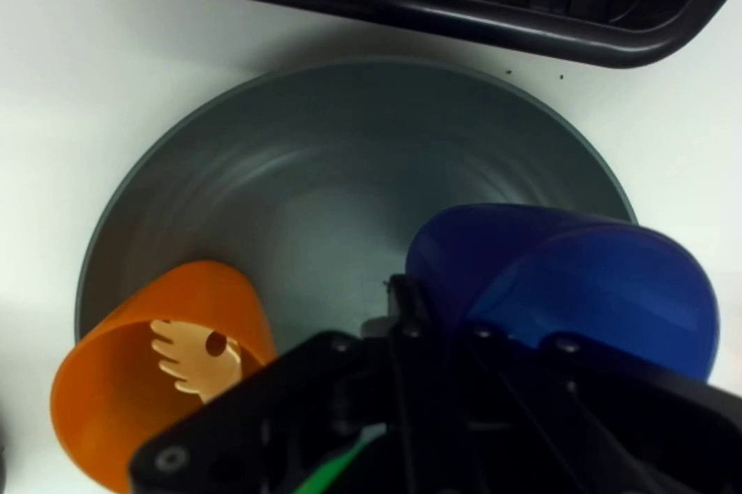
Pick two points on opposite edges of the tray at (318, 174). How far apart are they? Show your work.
Real size ≈ 20.4 cm
Edges: (77, 291), (551, 109)
Size in pixels = √((551 - 77)² + (291 - 109)²) = 508 px
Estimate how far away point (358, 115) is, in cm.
21.9
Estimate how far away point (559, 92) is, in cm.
23.2
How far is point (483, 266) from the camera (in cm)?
14.1
